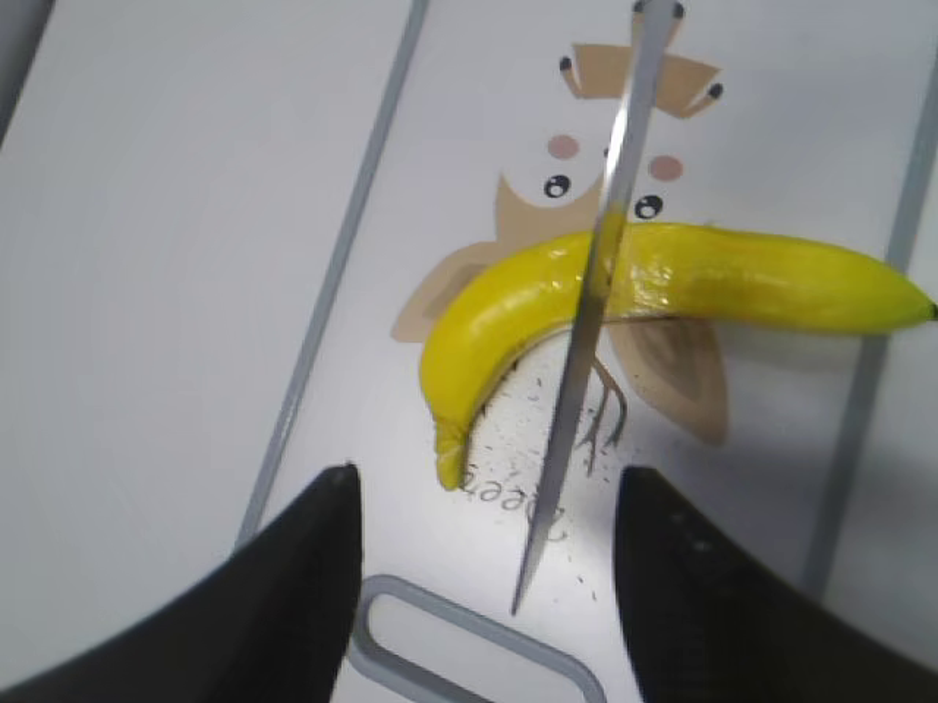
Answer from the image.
lateral correction for the knife at pixel column 630, row 128: right
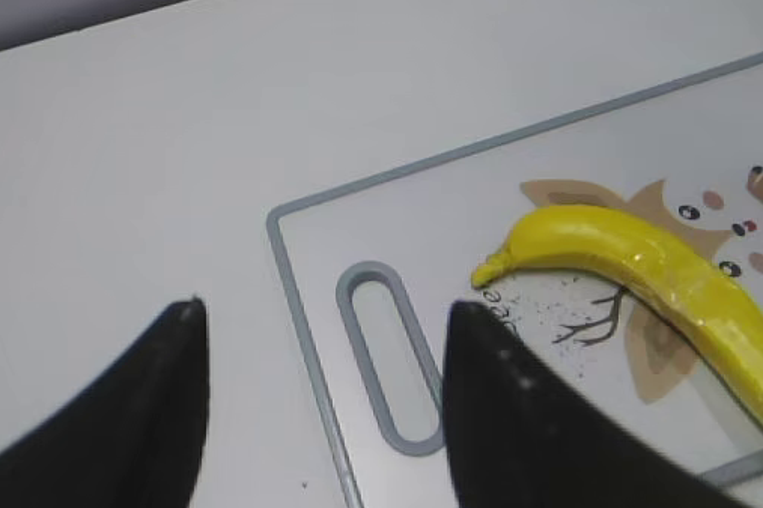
lateral correction for the board at pixel column 376, row 253: right
